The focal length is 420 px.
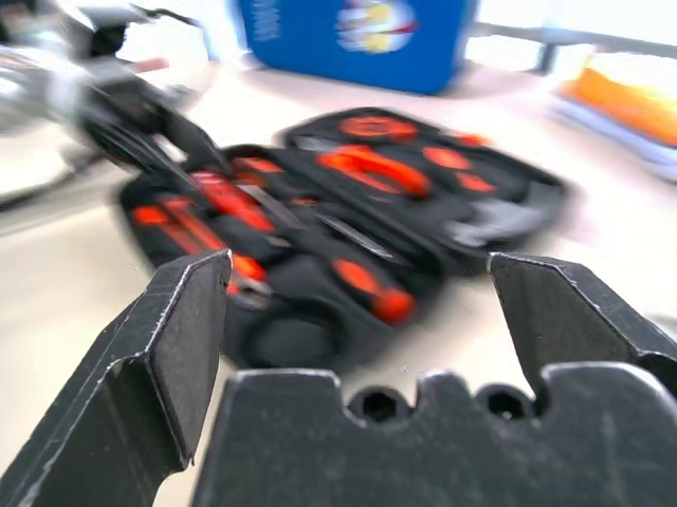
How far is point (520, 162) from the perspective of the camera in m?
0.353

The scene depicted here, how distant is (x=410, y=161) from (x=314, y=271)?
6.40 inches

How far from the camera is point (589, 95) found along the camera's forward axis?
47.9cm

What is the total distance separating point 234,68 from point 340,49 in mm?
199

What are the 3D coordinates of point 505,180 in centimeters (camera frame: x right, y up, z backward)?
(14.0, 5.8, -33.8)

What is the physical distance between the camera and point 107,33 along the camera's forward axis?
0.271 metres

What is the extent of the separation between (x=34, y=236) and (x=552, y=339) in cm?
37.1

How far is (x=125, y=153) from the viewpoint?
0.976ft

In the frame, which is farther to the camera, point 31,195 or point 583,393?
point 31,195

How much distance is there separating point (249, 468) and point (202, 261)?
0.177ft

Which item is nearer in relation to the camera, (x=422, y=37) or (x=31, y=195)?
(x=31, y=195)

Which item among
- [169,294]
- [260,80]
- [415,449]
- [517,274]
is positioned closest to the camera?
[415,449]

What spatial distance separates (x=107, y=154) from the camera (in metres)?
0.306

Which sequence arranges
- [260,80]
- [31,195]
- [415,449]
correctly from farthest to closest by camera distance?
[260,80] → [31,195] → [415,449]

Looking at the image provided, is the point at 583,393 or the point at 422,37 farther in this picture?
the point at 422,37

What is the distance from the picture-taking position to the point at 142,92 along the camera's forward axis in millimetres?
291

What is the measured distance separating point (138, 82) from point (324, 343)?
0.225 metres

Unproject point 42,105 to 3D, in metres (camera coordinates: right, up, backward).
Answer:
(-0.224, 0.112, -0.315)

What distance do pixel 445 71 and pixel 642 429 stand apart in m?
0.567

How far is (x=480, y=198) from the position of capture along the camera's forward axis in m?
0.315

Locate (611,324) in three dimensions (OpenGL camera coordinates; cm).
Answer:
(4.3, -1.1, -6.3)

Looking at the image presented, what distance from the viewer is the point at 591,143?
1.491 ft

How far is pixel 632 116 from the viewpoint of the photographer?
1.421 feet
